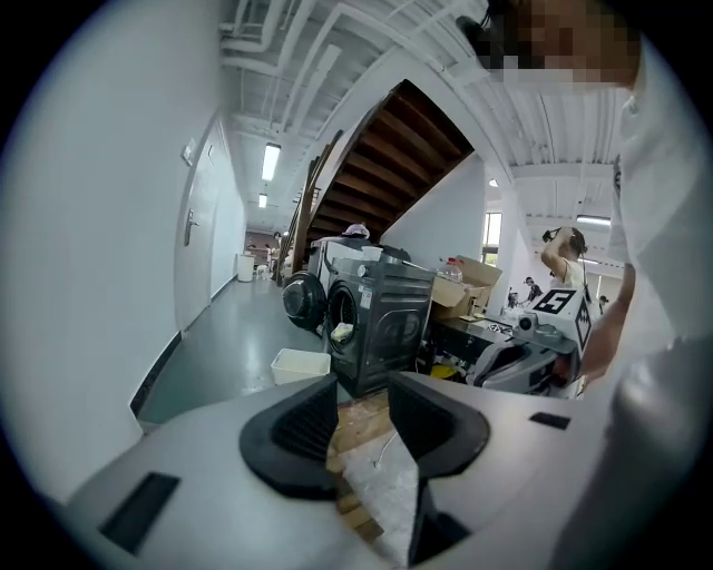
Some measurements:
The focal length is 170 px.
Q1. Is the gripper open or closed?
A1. The gripper is open, with a gap between its two black fingers.

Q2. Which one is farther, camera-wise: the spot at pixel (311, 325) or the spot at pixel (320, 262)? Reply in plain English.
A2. The farther one is the spot at pixel (320, 262).

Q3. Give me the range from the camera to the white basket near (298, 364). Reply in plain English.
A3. That's 1.16 meters.

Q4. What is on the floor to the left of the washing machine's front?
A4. A pale rectangular plastic basin is on the floor there.

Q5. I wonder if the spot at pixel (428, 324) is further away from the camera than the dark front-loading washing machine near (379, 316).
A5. yes

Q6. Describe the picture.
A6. A wide fisheye view past an open black-fingered gripper shows a dark front-loading washing machine with its door open, a pale basin, a cardboard box and a wooden staircase in a white-walled room, with people at the right.

